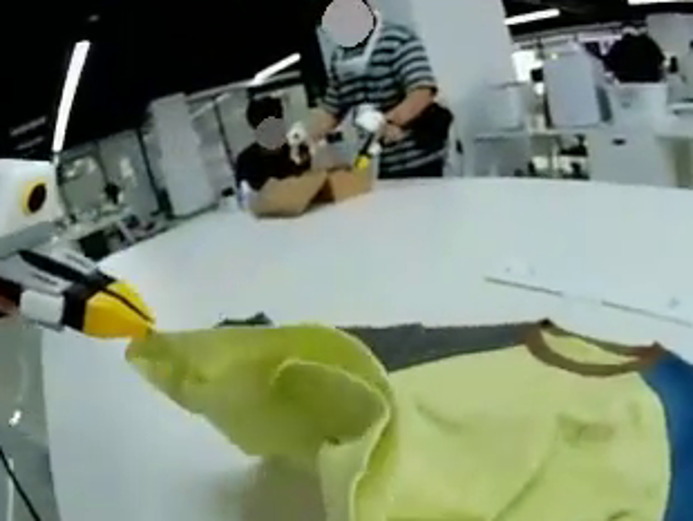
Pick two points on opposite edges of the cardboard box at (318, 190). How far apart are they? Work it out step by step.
Real size: about 39.9 cm
Edges: (250, 206), (372, 178)
Apparent size = sqrt((372 - 250)^2 + (206 - 178)^2) = 125 px
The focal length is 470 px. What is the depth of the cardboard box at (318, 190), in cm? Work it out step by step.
Distance = focal length * real size / apparent size = 470 * 39.9 / 125 = 150.0 cm
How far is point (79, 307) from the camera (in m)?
0.300
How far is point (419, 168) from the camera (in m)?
1.674
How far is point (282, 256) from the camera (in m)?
0.964
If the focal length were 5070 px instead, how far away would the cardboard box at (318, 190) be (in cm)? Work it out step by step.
Distance = focal length * real size / apparent size = 5070 * 39.9 / 125 = 1618.3 cm
